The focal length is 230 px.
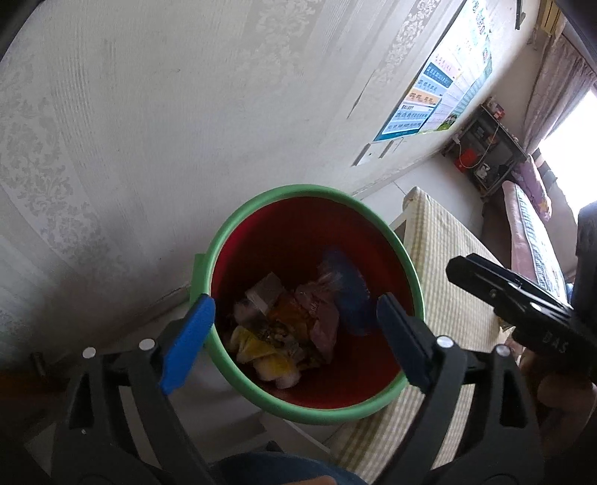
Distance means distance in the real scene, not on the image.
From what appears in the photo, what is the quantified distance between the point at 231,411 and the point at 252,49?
0.723 metres

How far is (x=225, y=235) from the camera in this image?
0.203m

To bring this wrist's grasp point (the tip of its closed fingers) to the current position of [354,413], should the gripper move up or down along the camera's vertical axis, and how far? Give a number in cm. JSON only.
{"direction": "down", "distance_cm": 10.9}

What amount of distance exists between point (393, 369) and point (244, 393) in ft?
0.495

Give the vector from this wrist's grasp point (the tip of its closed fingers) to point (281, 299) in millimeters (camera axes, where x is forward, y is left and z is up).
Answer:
(234, 25, -71)

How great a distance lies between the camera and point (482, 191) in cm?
182.3

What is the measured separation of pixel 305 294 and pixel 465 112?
181.2cm

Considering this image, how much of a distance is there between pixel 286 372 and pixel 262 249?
179 mm

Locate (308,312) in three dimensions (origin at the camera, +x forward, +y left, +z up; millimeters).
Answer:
(358, -18, -127)

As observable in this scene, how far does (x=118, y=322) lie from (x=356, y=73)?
70.8 cm

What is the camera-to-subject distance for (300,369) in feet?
1.098

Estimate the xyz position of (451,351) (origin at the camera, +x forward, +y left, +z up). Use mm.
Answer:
(60, -54, -41)

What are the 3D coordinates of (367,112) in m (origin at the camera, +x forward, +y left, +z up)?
(0.420, -0.148, 0.256)

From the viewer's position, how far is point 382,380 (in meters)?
0.186

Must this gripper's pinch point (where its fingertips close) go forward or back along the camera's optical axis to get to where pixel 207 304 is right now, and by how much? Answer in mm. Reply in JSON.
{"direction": "back", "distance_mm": 28}

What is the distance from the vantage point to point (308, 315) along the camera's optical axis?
358 millimetres

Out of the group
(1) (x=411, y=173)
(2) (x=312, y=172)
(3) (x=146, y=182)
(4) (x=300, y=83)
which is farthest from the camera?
(1) (x=411, y=173)

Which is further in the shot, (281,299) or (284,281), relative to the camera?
(284,281)

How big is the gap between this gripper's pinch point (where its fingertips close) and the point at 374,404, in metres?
0.128

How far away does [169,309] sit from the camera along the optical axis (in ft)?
1.820

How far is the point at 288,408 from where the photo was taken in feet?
0.433

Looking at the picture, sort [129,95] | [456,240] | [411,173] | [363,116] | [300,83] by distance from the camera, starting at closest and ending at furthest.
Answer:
[129,95] < [300,83] < [456,240] < [363,116] < [411,173]

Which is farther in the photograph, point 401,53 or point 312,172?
point 312,172

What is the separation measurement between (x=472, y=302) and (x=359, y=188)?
26.25 inches

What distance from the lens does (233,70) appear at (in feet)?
0.588

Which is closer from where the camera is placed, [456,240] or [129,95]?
[129,95]

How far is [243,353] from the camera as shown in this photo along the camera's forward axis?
0.957 ft
